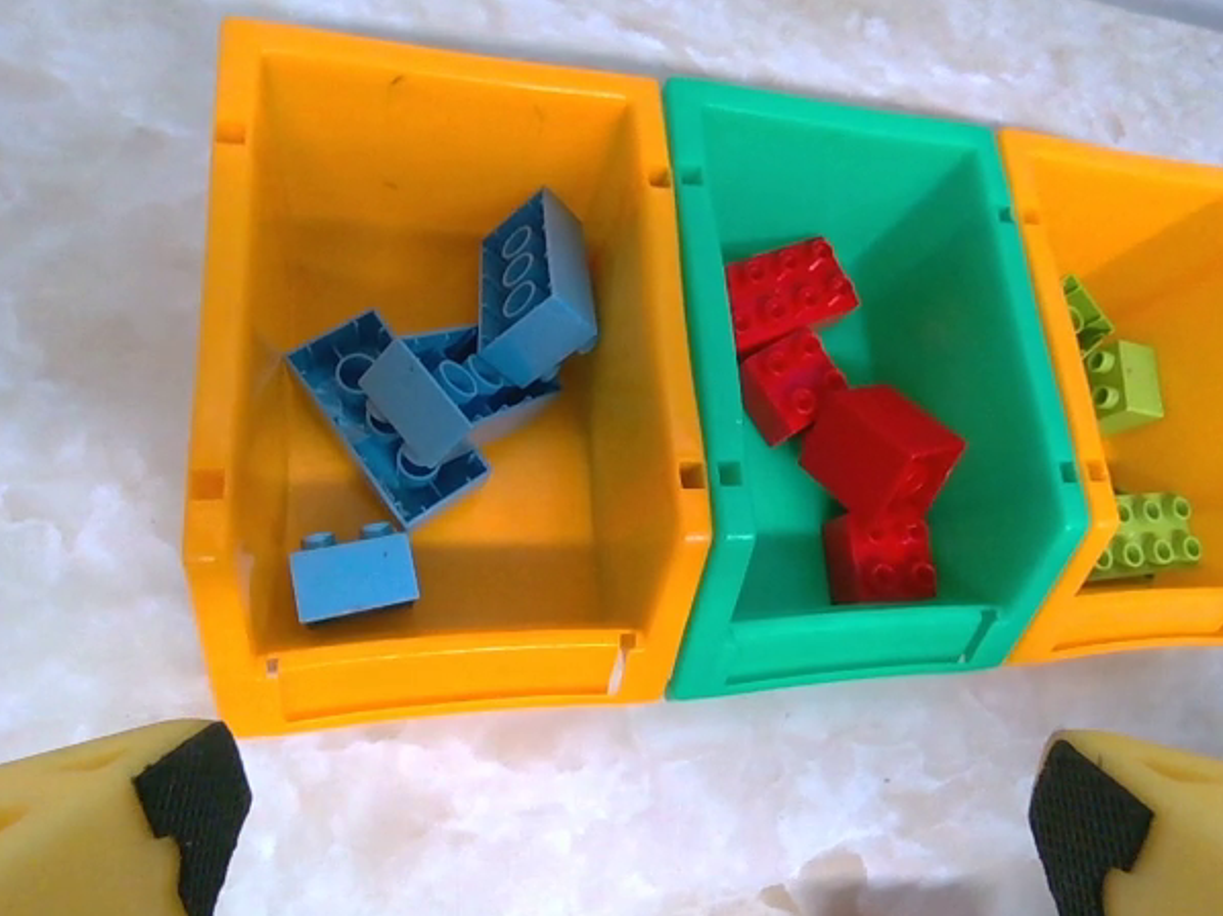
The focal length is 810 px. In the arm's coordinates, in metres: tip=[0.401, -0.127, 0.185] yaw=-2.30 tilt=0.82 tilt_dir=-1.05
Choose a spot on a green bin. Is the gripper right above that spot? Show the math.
Green bin: at (970, 262)
Spot straight below the gripper: (454, 745)
Gap right in the image ≈ 0.152 m
Gap up in the image ≈ 0.157 m
Image right, in the arm's axes = (cos(yaw), sin(yaw)) = (cos(-2.30), sin(-2.30)) = (-0.666, -0.746)
Image up, in the arm's axes = (-sin(yaw), cos(yaw)) = (0.746, -0.666)
Move = gap right * image right + gap up * image up = 0.152 * (-0.666, -0.746) + 0.157 * (0.746, -0.666) = (0.016, -0.218) m
Target = tip + move = (0.401, -0.127) + (0.016, -0.218) = (0.417, -0.345) m
Length of the move = sqrt(0.016^2 + (-0.218)^2) = 0.219 m
Lined up (within 0.02 m)? 0.219 >= 0.02, so no
